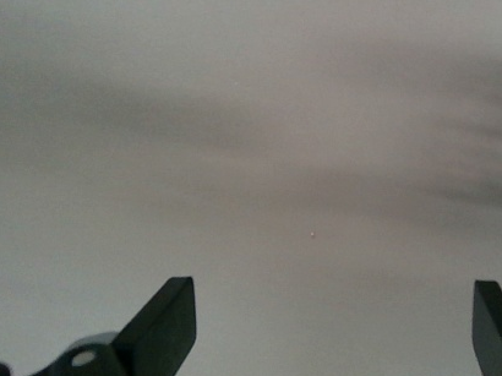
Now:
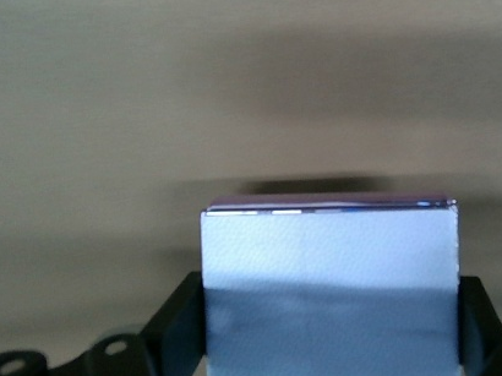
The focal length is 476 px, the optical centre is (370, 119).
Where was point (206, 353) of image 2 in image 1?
on the gripper
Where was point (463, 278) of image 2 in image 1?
on the gripper
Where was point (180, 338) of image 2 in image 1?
on the gripper
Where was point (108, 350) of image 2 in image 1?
on the gripper
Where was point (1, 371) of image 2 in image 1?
on the gripper
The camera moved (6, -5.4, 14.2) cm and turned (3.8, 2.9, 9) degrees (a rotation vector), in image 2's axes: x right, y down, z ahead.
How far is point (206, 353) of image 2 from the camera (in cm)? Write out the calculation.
Same point in image 1: it moves with the camera, so can't triangulate
Depth ≈ 14.3 cm
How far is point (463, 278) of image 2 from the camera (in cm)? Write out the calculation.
Same point in image 1: it moves with the camera, so can't triangulate
Depth ≈ 14.4 cm
